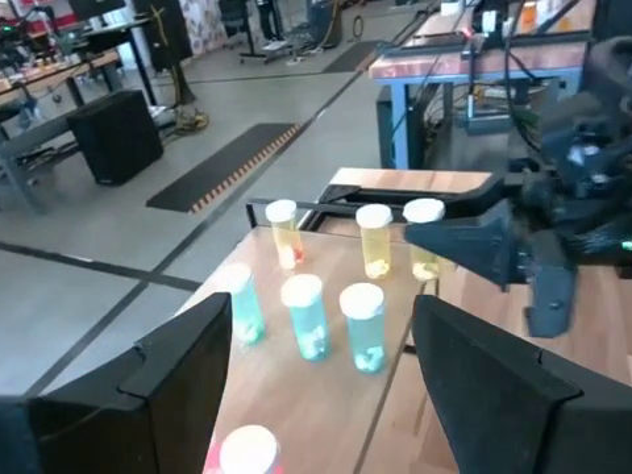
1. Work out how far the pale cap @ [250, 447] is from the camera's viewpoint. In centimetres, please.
~19.6 cm
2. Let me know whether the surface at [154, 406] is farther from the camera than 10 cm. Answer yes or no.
no
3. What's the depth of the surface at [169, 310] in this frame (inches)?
~73.7 in
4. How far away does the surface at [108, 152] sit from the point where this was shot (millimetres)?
~3078 mm
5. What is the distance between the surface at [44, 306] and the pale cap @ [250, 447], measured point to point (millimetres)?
~2279 mm
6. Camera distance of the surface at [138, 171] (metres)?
~3.349 m
